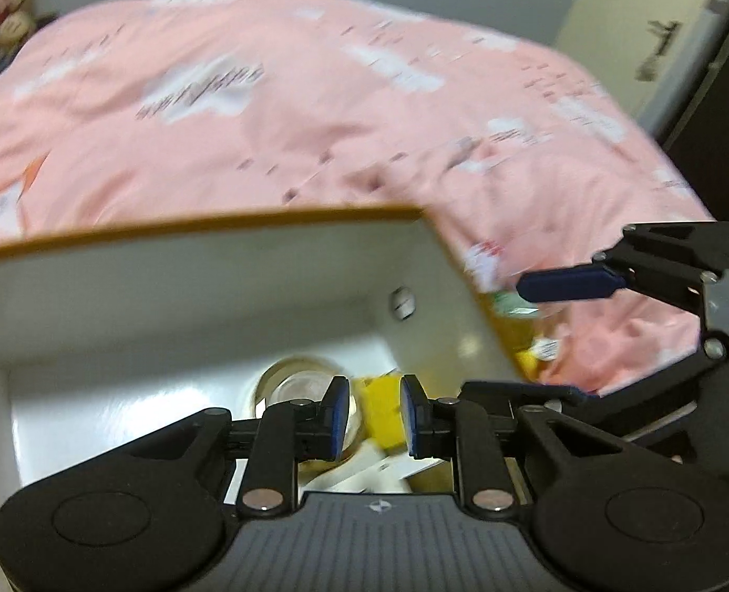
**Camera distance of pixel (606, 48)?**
roughly 164.6 cm

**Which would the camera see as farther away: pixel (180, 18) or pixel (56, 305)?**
pixel (180, 18)

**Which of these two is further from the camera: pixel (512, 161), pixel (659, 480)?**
pixel (512, 161)

